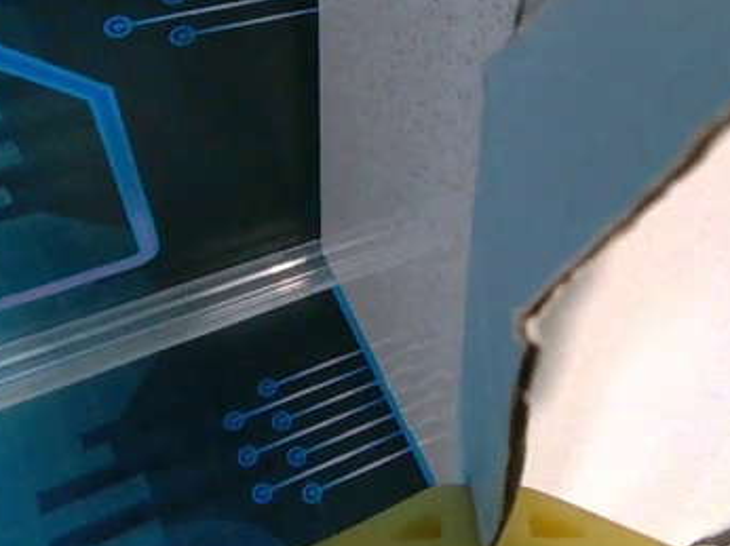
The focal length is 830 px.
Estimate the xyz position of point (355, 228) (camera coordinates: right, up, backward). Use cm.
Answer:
(-0.6, 3.6, -66.0)

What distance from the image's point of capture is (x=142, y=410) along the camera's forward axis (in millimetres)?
791

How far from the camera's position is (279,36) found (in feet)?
1.997

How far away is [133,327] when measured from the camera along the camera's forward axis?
0.810 metres

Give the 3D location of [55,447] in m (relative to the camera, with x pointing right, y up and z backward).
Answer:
(-0.267, -0.152, -0.772)

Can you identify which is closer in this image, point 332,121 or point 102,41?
point 102,41

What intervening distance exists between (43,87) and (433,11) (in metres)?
0.309

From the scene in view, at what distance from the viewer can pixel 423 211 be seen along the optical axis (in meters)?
0.496

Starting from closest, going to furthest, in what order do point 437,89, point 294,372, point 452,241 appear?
point 437,89 < point 452,241 < point 294,372

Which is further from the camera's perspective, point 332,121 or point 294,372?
point 294,372

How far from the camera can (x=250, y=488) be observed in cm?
75.6

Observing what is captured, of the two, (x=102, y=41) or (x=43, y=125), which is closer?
(x=102, y=41)

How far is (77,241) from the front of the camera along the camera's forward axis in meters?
0.714

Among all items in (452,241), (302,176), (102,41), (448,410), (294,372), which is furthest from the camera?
(294,372)

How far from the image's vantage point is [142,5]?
54.6 cm

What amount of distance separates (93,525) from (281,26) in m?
0.445

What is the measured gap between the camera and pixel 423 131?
45.0 centimetres

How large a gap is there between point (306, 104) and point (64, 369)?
33.6 cm

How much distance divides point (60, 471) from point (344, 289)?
0.946 feet

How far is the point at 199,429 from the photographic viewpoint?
78.3cm

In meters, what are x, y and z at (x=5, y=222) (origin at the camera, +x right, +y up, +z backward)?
(-0.270, 0.040, -0.664)

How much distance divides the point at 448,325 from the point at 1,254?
1.241ft

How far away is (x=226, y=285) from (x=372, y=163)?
317 mm
